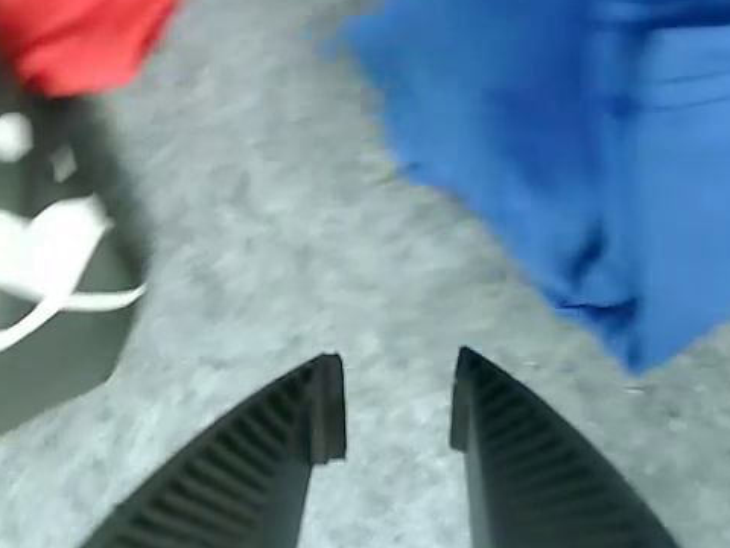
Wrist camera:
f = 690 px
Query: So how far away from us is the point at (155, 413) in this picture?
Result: Approximately 218mm.
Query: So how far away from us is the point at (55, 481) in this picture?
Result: Approximately 227mm.
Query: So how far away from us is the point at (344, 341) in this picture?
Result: Approximately 207mm.
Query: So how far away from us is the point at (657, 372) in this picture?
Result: Approximately 203mm.
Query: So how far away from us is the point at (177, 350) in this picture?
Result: Approximately 212mm.
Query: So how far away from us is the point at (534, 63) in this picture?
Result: Approximately 167mm.
